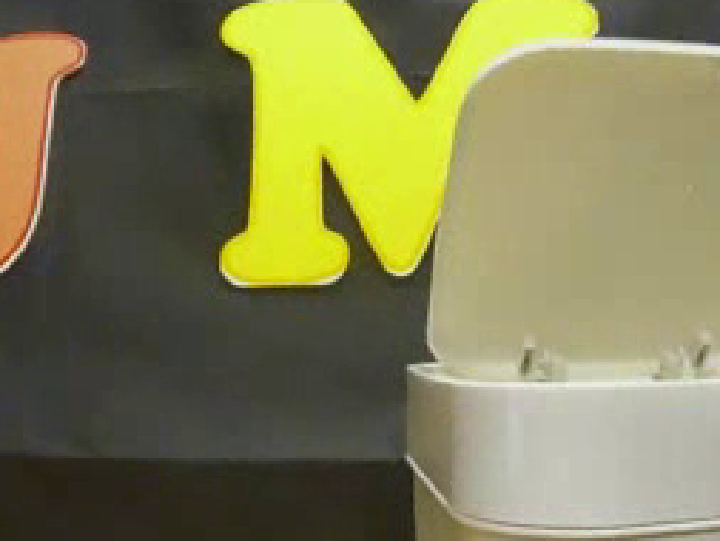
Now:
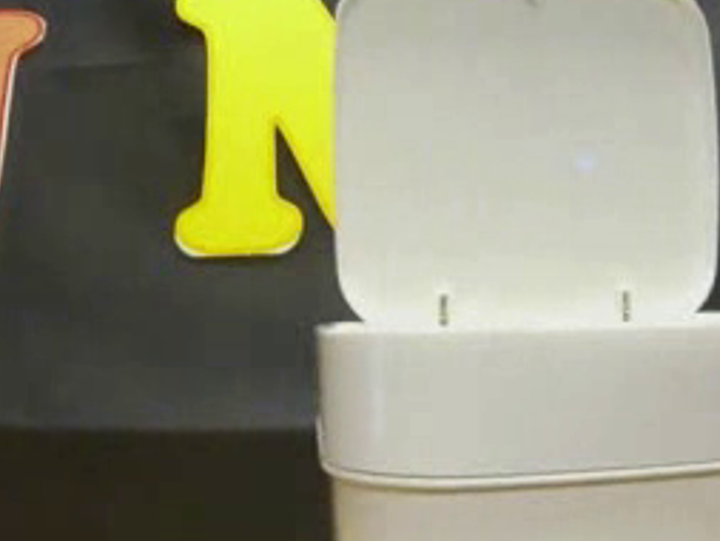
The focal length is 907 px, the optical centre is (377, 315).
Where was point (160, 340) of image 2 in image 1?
[203, 370]
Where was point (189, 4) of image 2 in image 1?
[234, 31]
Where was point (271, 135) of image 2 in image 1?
[318, 165]
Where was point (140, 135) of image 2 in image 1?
[183, 162]
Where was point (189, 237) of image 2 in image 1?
[233, 267]
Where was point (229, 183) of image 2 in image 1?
[274, 213]
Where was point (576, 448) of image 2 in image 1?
[699, 501]
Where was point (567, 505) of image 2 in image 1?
out of view
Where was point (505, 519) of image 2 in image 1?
out of view
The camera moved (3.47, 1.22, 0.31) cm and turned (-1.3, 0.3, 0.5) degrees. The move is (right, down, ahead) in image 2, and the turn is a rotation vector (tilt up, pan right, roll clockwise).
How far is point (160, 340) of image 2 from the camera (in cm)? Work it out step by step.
Same point in image 1: (203, 370)
Lens distortion: too large to triangulate
Depth ≈ 74.1 cm
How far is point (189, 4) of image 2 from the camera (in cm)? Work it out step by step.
Same point in image 1: (234, 31)
Lens distortion: too large to triangulate
Depth ≈ 77.1 cm
